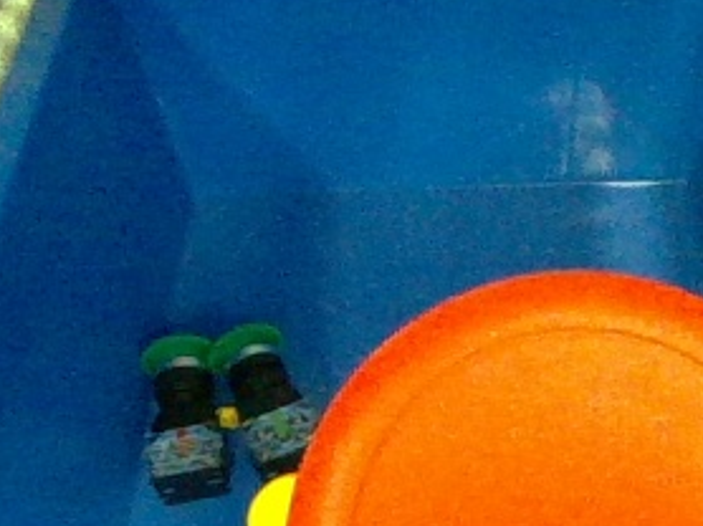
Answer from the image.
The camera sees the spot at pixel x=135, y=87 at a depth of 20.9 inches.
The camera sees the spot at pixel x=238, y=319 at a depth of 21.6 inches.
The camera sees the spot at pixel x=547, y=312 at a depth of 2.5 inches.
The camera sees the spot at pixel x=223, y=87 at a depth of 21.8 inches.
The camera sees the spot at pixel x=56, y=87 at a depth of 17.5 inches.
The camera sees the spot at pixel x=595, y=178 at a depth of 22.9 inches.
